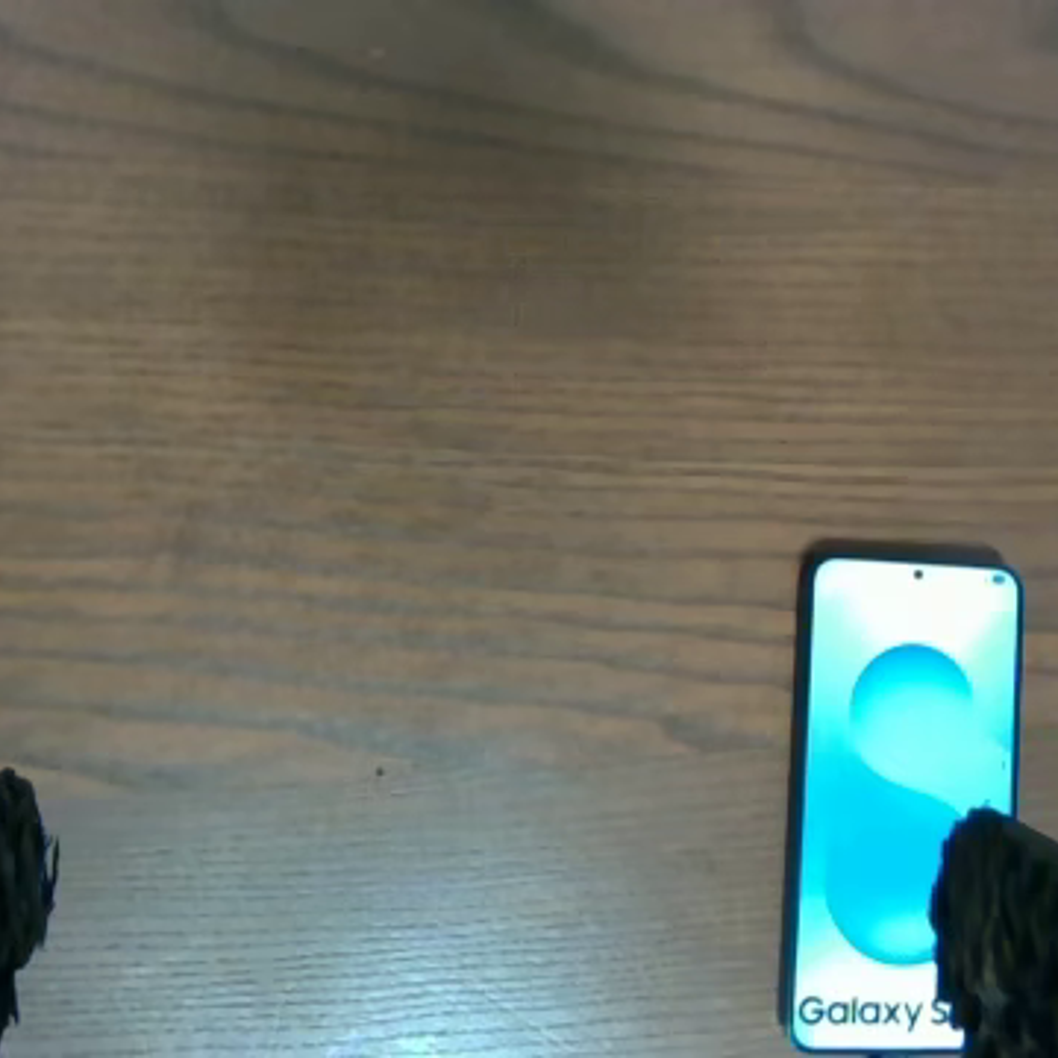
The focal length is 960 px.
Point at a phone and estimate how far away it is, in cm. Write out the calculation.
Location: (906, 680)
Edges: (789, 794), (1015, 805)
Size in the image = sqrt((1015 - 789)^2 + (805 - 794)^2) = 226 px
True size ≈ 7.7 cm
Distance = focal length * true size / size in the image = 960 * 7.7 / 226 = 32.7 cm
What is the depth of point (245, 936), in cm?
28.4
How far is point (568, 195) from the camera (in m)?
0.310
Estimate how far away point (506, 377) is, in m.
0.304
